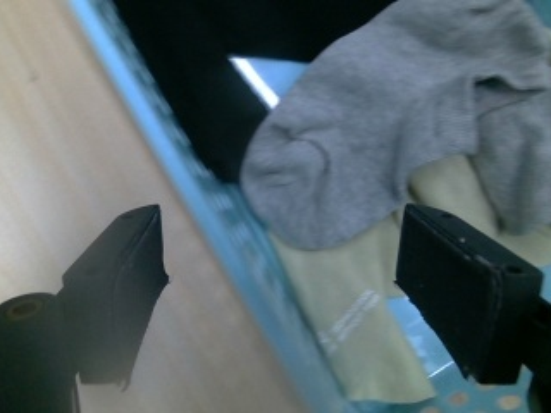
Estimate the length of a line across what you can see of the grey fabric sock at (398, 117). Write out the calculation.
True size ≈ 7.0 cm
Edges: (341, 40), (430, 160)
Size in pixels = sqrt((430 - 341)^2 + (160 - 40)^2) = 149 px
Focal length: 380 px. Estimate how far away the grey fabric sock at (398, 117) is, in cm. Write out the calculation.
Distance from the camera = focal length * true size / size in pixels = 380 * 7.0 / 149 = 17.9 cm
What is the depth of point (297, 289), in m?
0.19
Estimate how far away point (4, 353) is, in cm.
5.5
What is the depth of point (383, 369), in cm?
18.3
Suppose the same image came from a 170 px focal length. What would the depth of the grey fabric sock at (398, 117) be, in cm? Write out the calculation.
Distance from the camera = focal length * true size / size in pixels = 170 * 7.0 / 149 = 8.0 cm
